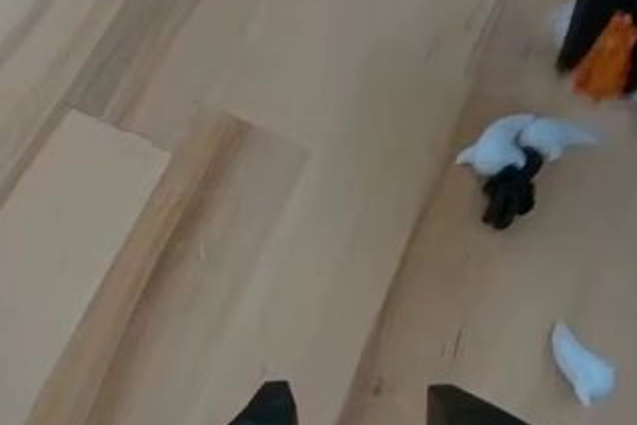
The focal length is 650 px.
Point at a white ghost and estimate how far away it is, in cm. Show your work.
Pixel: (585, 369)
Edge pixels: (558, 323), (603, 396)
Size in pixels = √((603 - 558)² + (396 - 323)²) = 86 px
True size ≈ 3.1 cm
Distance = focal length · true size / size in pixels = 650 · 3.1 / 86 = 23.4 cm
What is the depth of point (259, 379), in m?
0.223
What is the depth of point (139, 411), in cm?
21.3
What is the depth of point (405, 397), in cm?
23.1
